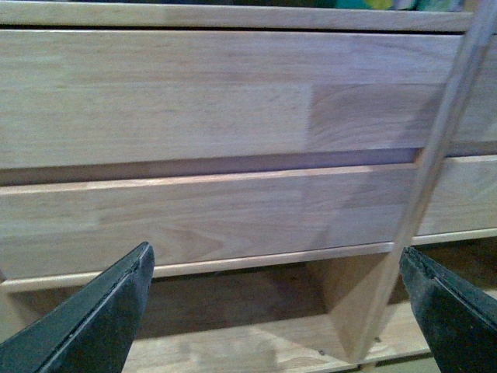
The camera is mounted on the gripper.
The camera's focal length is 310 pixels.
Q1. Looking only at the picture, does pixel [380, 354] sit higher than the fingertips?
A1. No.

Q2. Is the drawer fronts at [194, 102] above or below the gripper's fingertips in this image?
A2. In the image, the drawer fronts at [194, 102] is above the gripper's fingertips.

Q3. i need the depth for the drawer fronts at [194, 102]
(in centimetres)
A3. 31.7 cm, roughly.

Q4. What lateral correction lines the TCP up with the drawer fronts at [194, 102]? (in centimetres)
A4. Approximately 6.3 cm left.

